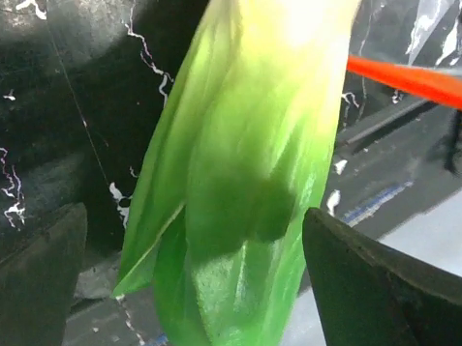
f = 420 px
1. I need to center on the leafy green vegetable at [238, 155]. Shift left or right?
right
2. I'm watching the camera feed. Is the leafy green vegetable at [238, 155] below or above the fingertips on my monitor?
above
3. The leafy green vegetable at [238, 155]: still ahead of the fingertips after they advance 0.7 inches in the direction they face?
no
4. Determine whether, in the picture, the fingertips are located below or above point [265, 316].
above
